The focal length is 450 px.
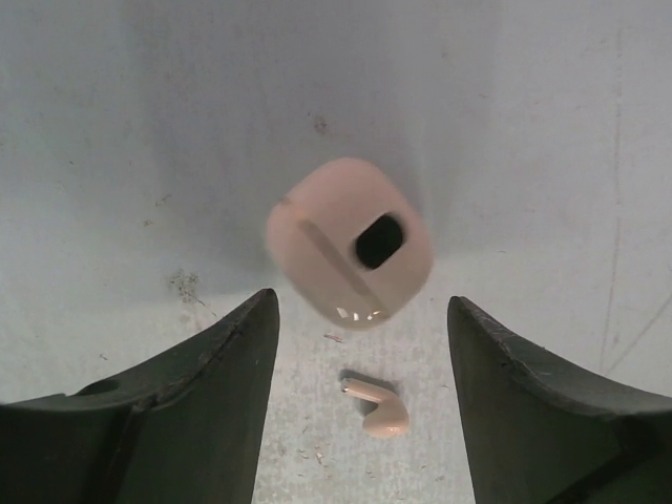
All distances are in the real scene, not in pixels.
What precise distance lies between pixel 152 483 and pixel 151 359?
31 millimetres

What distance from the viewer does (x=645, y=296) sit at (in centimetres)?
18.6

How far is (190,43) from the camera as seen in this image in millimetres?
136

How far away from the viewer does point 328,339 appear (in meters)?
0.171

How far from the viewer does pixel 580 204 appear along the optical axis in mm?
168

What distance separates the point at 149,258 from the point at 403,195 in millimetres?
88

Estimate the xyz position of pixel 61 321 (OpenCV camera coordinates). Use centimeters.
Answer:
(-9.1, 2.3, 15.5)

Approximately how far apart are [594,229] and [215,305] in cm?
14.8

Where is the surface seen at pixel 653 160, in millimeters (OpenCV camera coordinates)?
(124, -36, 167)

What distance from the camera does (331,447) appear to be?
0.186 meters

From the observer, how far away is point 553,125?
0.158 meters

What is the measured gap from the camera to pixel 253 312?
0.436ft

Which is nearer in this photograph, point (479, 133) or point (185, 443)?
point (185, 443)

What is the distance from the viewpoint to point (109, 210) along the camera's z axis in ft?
0.481

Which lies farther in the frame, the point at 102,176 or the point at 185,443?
the point at 102,176

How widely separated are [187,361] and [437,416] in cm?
12.9

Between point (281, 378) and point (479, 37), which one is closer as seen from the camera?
point (479, 37)
